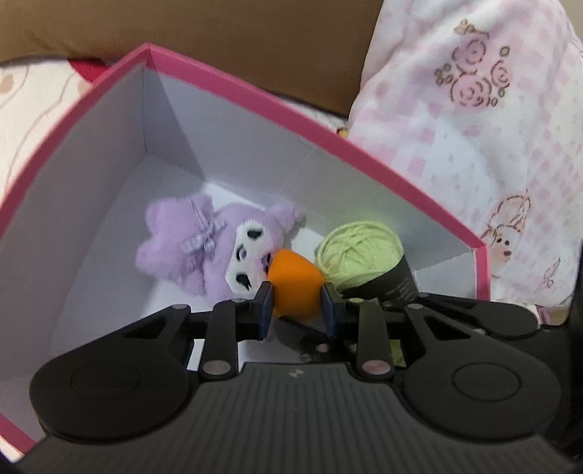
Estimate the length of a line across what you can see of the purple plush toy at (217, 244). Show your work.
Actual size ≈ 6.4 cm
Edges: (209, 301), (223, 207)
Apparent size = √((223 - 209)² + (301 - 207)²) = 95 px
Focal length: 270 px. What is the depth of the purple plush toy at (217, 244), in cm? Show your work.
Distance = focal length · actual size / apparent size = 270 · 6.4 / 95 = 18.2 cm
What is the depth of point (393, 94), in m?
0.190
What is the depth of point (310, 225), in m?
0.233
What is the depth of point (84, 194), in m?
0.128
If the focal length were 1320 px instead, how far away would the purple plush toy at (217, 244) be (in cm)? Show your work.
Distance = focal length · actual size / apparent size = 1320 · 6.4 / 95 = 88.9 cm
